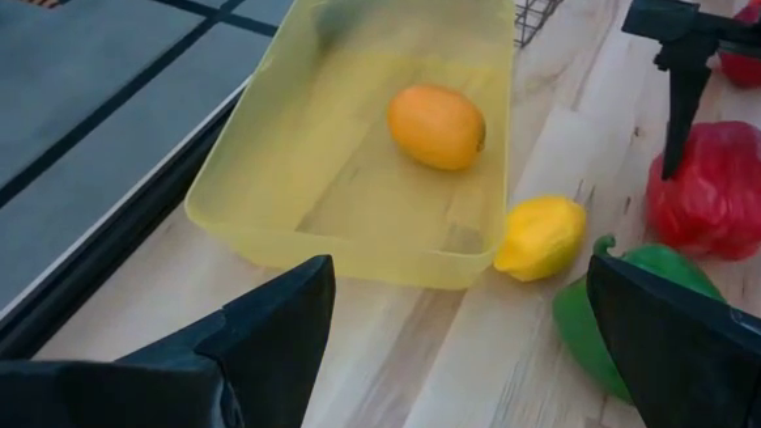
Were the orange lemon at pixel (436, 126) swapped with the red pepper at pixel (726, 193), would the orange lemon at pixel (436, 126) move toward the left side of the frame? no
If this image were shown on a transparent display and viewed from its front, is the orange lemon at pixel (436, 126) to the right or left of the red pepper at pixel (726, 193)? left
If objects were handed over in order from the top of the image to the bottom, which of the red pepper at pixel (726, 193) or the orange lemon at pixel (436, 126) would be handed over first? the orange lemon
